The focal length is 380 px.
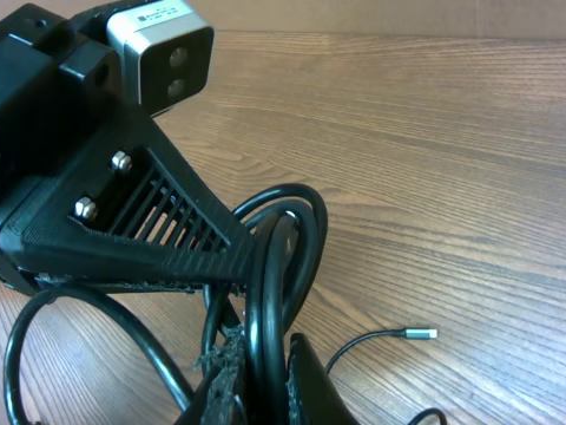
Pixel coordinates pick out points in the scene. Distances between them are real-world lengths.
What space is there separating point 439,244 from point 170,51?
1.089ft

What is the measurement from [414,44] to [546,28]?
15.8 cm

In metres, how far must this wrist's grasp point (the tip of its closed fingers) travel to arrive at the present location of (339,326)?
0.333

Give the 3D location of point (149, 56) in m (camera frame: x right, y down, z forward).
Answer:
(-0.056, -0.065, 0.157)

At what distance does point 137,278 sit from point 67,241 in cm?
2.5

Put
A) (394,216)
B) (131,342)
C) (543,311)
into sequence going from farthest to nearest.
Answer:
(131,342)
(394,216)
(543,311)

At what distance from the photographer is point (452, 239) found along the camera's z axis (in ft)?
1.297

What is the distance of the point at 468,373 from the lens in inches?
13.28

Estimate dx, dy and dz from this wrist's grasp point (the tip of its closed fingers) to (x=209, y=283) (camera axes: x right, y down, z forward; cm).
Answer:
(-2.6, -0.9, 4.2)

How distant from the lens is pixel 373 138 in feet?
1.635

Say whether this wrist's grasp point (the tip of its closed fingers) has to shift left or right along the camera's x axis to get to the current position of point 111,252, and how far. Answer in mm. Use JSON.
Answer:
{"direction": "left", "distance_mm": 53}

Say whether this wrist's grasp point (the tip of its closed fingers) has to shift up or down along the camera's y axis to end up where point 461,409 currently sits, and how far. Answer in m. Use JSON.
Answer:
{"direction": "down", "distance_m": 0.135}

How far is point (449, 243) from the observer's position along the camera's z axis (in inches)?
15.52

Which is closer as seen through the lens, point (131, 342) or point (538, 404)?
point (538, 404)

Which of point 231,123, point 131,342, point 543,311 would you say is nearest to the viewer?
point 543,311

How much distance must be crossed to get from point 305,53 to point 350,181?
279 millimetres

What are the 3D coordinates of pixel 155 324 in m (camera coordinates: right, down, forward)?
(-0.179, 0.156, 0.534)

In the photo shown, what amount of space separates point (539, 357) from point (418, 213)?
0.568ft

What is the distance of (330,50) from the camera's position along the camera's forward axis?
0.616 m

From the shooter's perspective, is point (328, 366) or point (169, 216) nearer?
point (169, 216)

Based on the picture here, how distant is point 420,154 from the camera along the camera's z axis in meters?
0.456

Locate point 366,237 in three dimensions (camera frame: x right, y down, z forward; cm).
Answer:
(9.6, 2.9, 44.1)

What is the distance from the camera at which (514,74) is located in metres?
0.443

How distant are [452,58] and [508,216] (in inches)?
9.29

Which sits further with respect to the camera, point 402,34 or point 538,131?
point 402,34

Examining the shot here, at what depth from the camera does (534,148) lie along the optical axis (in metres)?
0.395

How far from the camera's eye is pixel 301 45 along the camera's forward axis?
2.159ft
